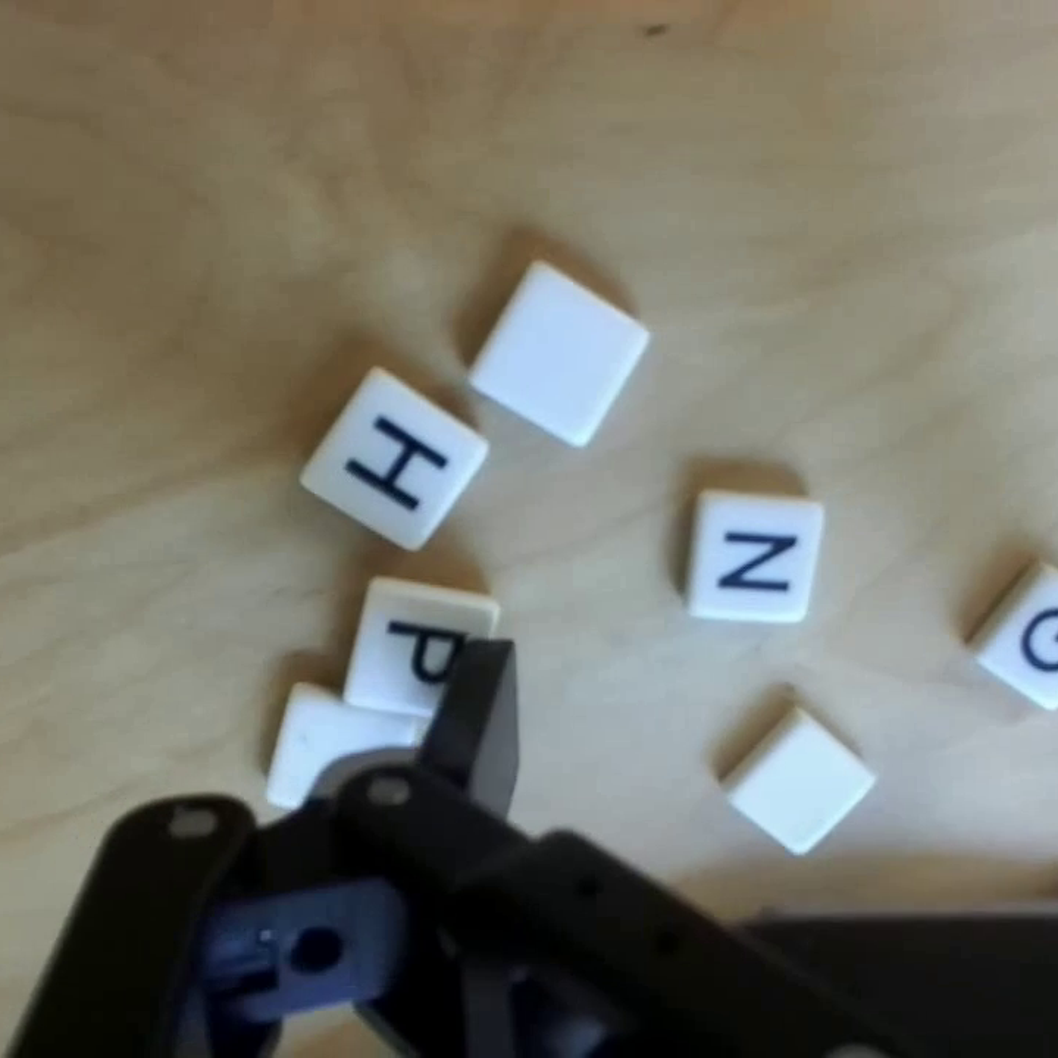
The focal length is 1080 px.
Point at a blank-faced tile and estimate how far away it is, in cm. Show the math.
Position in the image: (801, 782)
Edge pixels: (756, 825), (838, 740)
Size in pixels = sqrt((838 - 756)**2 + (825 - 740)**2) = 118 px
Actual size ~ 1.9 cm
Distance = focal length * actual size / size in pixels = 1080 * 1.9 / 118 = 17.4 cm
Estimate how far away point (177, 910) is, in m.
0.094
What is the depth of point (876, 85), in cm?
14.4
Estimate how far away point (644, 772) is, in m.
0.171
